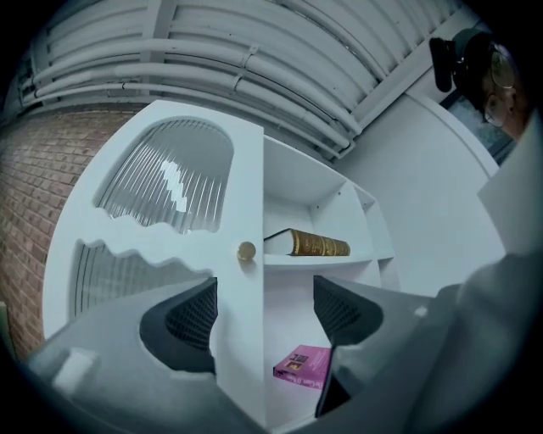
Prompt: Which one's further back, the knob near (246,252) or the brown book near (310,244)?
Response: The brown book.

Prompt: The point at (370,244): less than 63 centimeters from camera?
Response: Yes.

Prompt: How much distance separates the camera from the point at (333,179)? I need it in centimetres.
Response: 48.0 centimeters.

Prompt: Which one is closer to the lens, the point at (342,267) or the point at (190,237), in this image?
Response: The point at (190,237).

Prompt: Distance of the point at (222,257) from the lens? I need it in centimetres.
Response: 14.2 centimeters.

